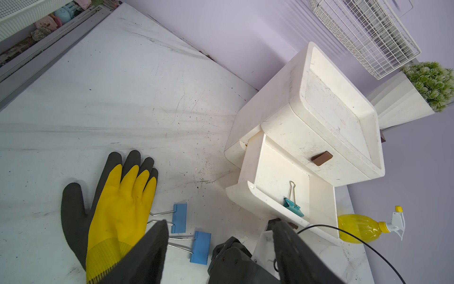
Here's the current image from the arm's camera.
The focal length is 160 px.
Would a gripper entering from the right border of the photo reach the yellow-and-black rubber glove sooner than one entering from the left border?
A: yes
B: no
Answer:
B
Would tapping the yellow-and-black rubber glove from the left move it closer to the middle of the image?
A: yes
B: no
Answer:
A
